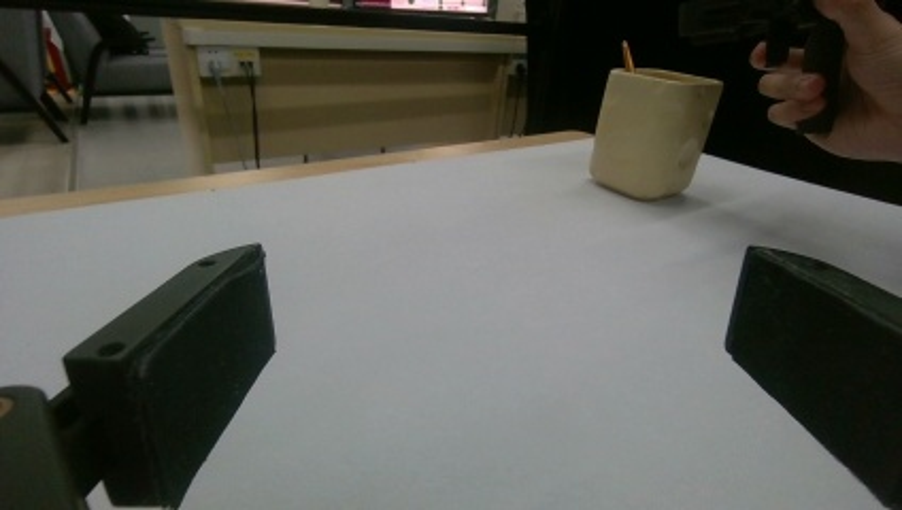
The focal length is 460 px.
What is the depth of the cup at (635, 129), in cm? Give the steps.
Actual size ~ 10.0 cm
Edges: (597, 120), (703, 146)
Apparent size = sqrt((703 - 597)**2 + (146 - 120)**2) = 109 px
Depth = focal length * actual size / apparent size = 460 * 10.0 / 109 = 42.2 cm
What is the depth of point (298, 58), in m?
1.477
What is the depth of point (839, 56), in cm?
33.3
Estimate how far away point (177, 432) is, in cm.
6.5
